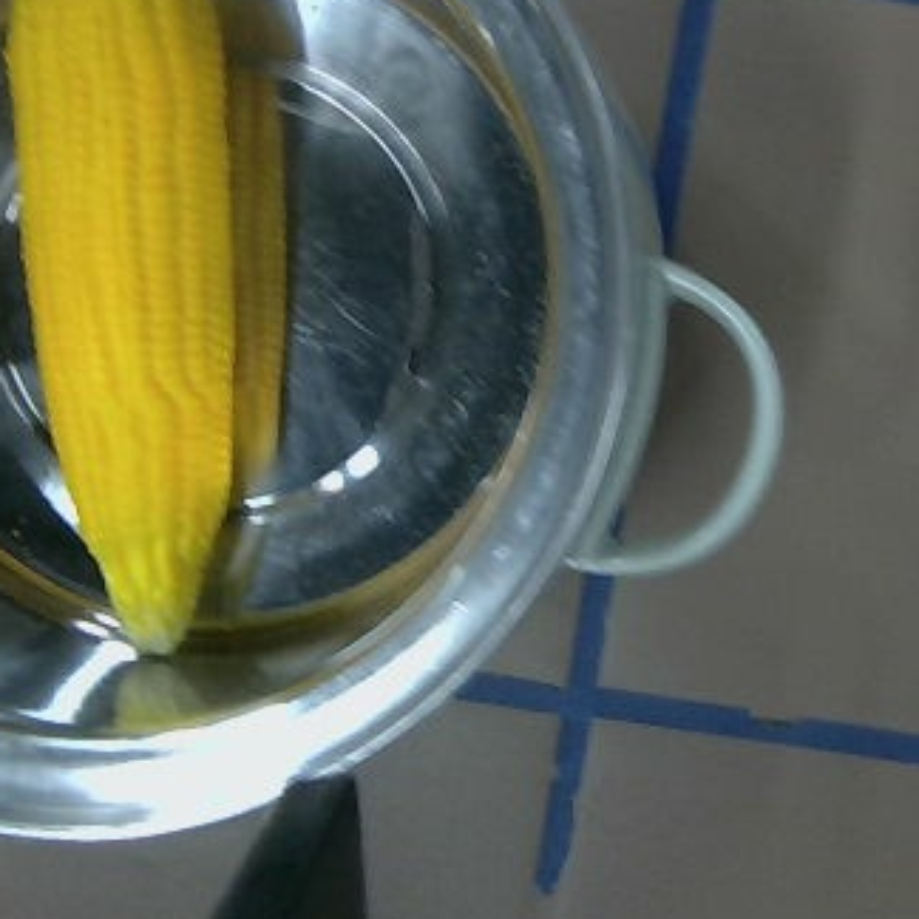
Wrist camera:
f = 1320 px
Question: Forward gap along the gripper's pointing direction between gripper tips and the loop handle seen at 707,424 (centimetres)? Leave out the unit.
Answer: 25.2

